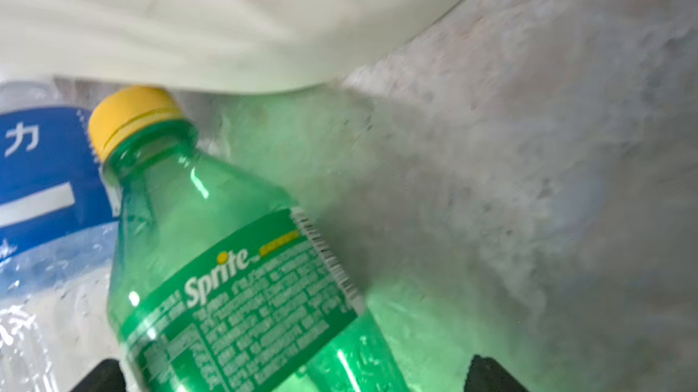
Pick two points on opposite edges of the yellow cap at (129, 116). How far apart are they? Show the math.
Actual size ≈ 2.8 cm
Edge pixels: (90, 137), (170, 95)
Size in pixels = sqrt((170 - 90)^2 + (137 - 95)^2) = 90 px
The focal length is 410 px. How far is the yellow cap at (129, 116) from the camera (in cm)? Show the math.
Distance = focal length * actual size / size in pixels = 410 * 2.8 / 90 = 12.8 cm
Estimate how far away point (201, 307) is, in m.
0.09
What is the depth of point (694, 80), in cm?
9.5
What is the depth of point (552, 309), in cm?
10.8
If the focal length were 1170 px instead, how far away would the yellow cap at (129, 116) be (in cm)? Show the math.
Distance = focal length * actual size / size in pixels = 1170 * 2.8 / 90 = 36.4 cm
